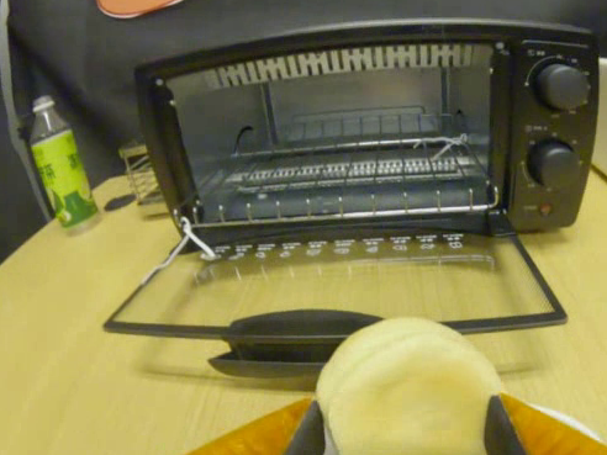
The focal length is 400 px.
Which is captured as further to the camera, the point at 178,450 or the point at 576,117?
the point at 576,117

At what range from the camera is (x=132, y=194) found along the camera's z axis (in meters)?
0.608

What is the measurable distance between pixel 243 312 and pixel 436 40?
0.243 metres

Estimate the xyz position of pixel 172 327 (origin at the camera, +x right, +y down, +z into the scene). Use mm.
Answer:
(-73, 58, 203)

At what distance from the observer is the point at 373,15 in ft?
1.811

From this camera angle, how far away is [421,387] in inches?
4.84

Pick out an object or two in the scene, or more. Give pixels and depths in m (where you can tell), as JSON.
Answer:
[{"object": "pale round bun", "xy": [408, 400], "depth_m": 0.123}, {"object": "green-labelled bottle", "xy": [59, 165]}, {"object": "toaster oven", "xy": [365, 126], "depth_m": 0.487}, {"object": "wire rack", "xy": [353, 175]}]

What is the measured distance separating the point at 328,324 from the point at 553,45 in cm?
23.5

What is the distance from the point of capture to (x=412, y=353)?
0.125 m

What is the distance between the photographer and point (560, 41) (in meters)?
0.196

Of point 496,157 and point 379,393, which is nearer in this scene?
point 379,393

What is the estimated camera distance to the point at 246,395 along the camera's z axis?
20.6 centimetres

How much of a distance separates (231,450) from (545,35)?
294 mm

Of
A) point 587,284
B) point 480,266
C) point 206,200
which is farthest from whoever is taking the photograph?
point 206,200

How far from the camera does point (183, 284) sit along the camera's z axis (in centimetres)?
33.5

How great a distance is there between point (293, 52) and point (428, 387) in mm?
233

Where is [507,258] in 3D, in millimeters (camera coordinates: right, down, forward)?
(150, 25, 271)

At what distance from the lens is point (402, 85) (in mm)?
455
